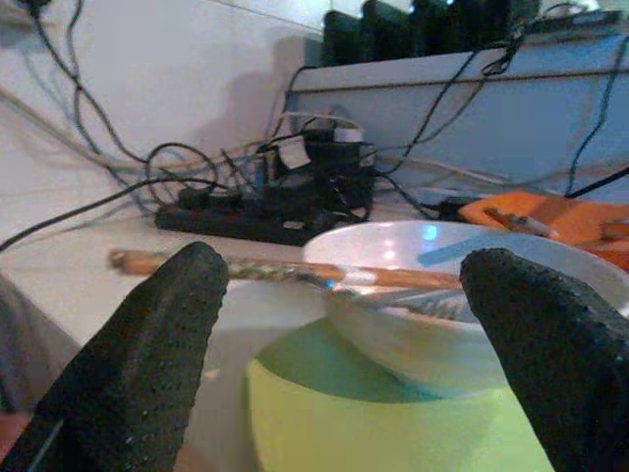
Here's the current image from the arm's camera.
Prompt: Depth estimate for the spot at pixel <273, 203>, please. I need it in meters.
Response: 0.484 m

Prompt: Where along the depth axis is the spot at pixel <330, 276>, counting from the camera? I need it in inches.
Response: 7.0 in

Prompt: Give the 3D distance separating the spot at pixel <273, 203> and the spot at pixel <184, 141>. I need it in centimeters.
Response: 26.6 cm

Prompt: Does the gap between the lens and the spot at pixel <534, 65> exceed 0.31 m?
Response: Yes

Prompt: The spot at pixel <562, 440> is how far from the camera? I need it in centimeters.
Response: 6.6 cm

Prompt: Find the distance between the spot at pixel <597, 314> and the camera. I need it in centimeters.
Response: 6.5 cm

